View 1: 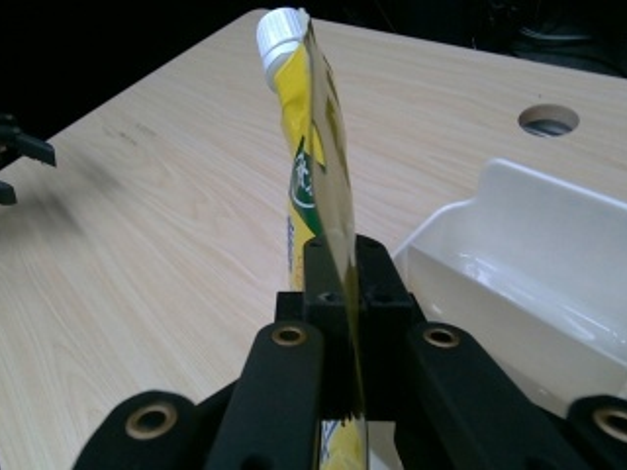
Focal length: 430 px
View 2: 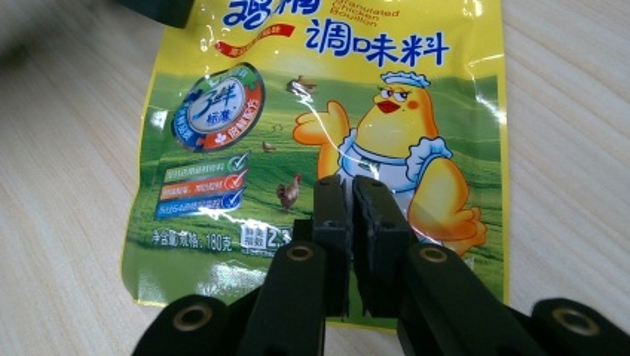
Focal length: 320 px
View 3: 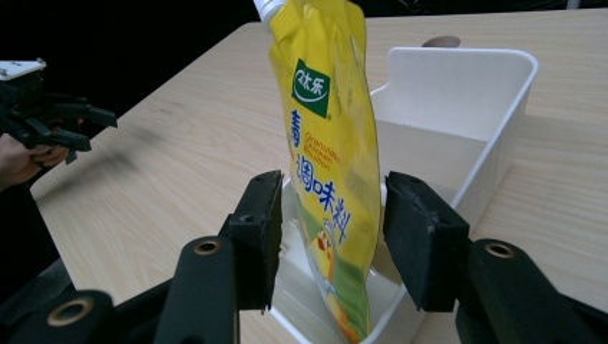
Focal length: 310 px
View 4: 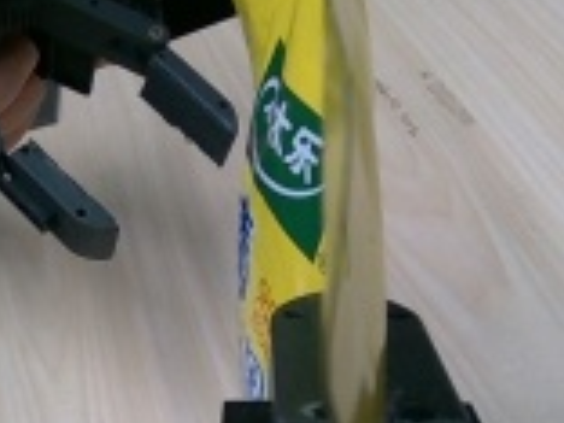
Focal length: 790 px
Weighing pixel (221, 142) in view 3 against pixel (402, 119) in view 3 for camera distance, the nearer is pixel (402, 119) in view 3.
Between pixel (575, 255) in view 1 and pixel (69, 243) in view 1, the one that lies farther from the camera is pixel (69, 243) in view 1.
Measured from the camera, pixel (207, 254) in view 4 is 36.2cm away.
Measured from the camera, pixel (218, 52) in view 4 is 48.2cm away.
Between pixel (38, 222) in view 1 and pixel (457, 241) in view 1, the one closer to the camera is pixel (457, 241) in view 1.
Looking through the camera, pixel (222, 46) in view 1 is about 67.2cm away.
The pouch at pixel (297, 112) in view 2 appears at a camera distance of 12.3cm.
